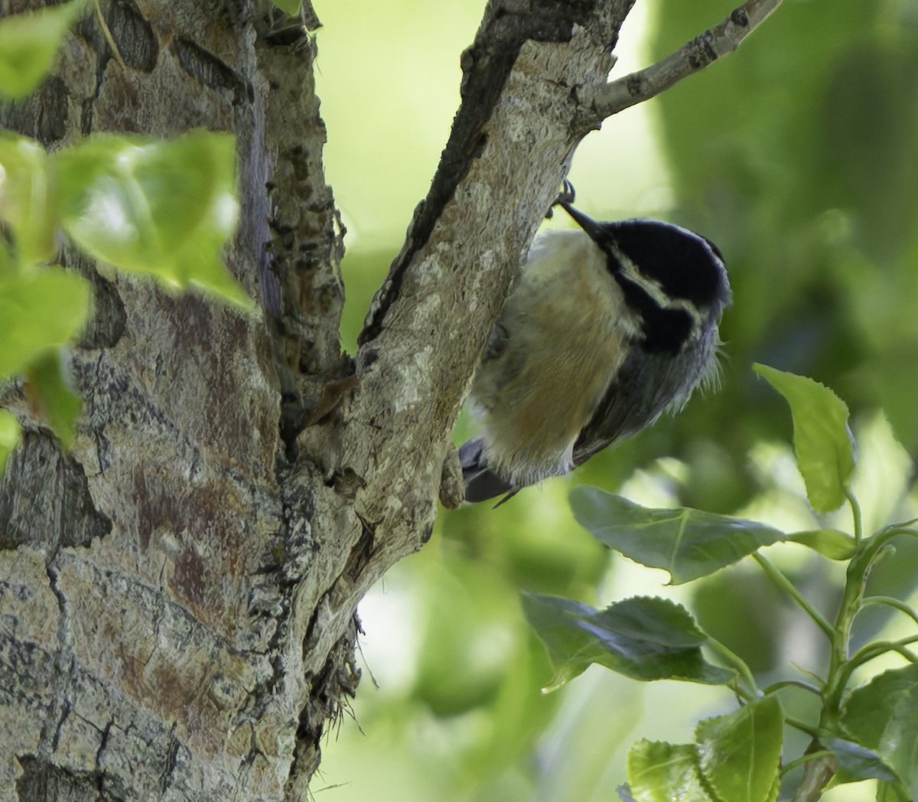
> Which is further into the scene, the bird at pixel [591, 347] or the serrated leaf at pixel [669, 535]?
The bird.
> Which is the closer of the two, the point at [854, 166] or the point at [581, 40]?
The point at [581, 40].
> I need the actual distance from the green leaf at pixel [623, 640] to the bird at pixel [591, 347], not the on-screen one. A rough figure will do.
11 cm.
> Camera-to-green leaf at pixel [623, 640] range? A rough figure will do.
35 cm.
> Give me the range from the camera to the point at [187, 361]. A rough figure will do.
31 cm.
> Compute the depth of the point at [587, 499] in camera coordinates. A rough figure will do.
37 cm.
